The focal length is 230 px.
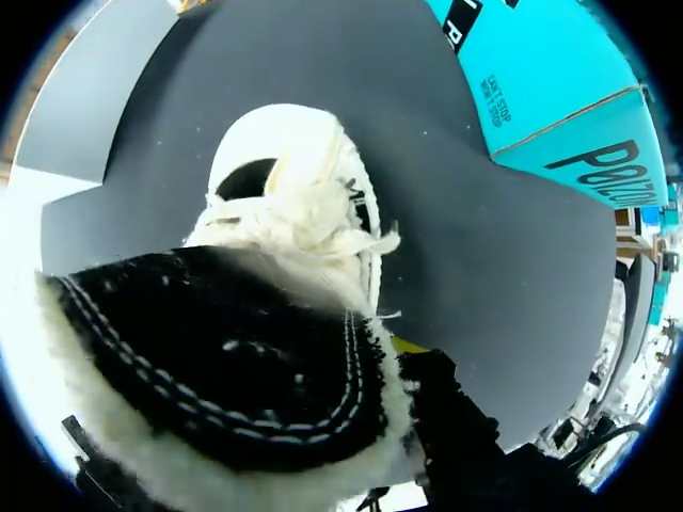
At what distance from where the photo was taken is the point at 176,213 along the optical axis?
145 mm

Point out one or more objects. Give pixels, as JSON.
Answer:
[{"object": "shoe", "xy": [285, 181]}]

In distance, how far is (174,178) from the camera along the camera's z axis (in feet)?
0.47

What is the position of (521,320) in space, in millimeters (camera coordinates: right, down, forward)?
(171, 64, 159)

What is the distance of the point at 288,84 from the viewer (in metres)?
0.14

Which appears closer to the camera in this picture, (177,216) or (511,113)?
(511,113)

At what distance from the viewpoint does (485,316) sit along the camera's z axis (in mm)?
157

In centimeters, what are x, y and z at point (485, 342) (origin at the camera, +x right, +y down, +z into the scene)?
(12.5, 7.8, 15.8)

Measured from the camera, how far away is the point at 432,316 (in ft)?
0.51

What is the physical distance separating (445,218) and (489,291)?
2.88 inches

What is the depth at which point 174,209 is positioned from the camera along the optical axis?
5.71 inches

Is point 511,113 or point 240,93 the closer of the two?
point 511,113

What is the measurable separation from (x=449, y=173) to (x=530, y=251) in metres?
0.11

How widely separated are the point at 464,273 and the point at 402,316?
58 mm

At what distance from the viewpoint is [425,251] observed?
15.2cm

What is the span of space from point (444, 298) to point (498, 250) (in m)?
0.06

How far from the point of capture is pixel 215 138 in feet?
0.47
